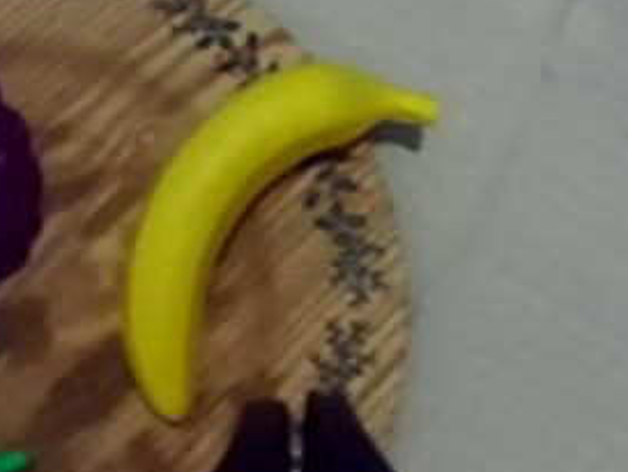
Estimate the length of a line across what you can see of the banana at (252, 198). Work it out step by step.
Actual size ≈ 13.8 cm
Edge pixels: (126, 347), (360, 72)
Size in pixels = √((360 - 126)² + (347 - 72)²) = 361 px
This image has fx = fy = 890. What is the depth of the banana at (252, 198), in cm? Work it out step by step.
Distance = focal length × actual size / size in pixels = 890 × 13.8 / 361 = 34.0 cm
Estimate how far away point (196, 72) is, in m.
0.361
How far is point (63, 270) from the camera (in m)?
0.360
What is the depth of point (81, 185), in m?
0.364
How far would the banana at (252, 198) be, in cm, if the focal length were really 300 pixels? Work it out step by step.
Distance = focal length × actual size / size in pixels = 300 × 13.8 / 361 = 11.5 cm
